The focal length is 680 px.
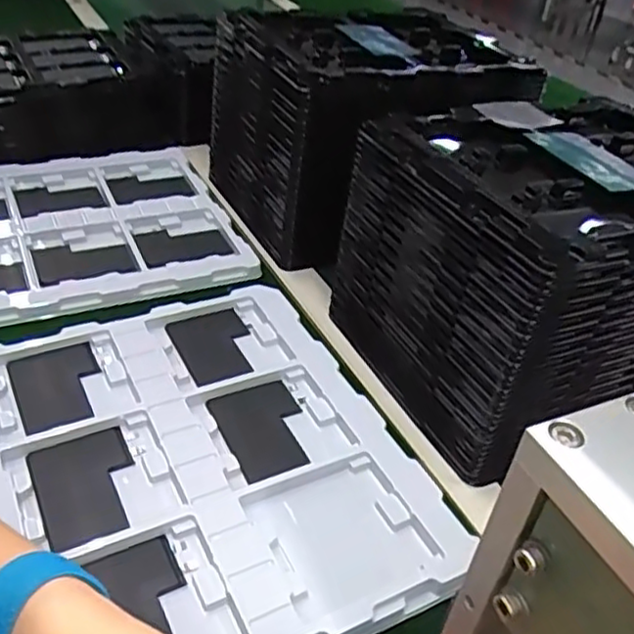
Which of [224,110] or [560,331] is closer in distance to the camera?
[560,331]

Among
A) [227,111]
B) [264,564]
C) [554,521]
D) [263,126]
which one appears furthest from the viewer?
[227,111]

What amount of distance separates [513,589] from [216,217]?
0.576 metres

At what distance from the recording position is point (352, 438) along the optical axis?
0.488 meters

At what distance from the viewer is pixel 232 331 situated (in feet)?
1.921

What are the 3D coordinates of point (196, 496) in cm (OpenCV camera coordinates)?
(-7.8, 11.6, 43.6)

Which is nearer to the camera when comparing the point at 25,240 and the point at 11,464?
the point at 11,464

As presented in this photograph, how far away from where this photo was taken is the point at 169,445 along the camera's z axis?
1.538 feet

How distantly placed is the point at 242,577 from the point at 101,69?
28.17 inches

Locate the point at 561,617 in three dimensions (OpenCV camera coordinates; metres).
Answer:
(0.073, 0.090, 0.206)

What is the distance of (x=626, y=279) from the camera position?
416mm

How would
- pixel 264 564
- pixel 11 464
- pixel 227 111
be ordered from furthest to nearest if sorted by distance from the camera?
pixel 227 111 → pixel 11 464 → pixel 264 564

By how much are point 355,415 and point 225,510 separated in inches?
4.88

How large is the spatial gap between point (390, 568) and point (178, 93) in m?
0.665

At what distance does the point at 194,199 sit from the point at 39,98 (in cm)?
22.6

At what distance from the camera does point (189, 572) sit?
0.404 meters

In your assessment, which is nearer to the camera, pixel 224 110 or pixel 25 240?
pixel 25 240

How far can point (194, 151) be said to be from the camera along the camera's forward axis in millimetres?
838

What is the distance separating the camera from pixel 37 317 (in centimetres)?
59.0

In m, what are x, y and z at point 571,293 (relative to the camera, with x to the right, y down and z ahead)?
(0.150, -0.014, 0.404)

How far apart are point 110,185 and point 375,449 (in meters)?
0.488

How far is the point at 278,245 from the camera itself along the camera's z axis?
69.0 cm

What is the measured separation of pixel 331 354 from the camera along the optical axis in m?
0.560
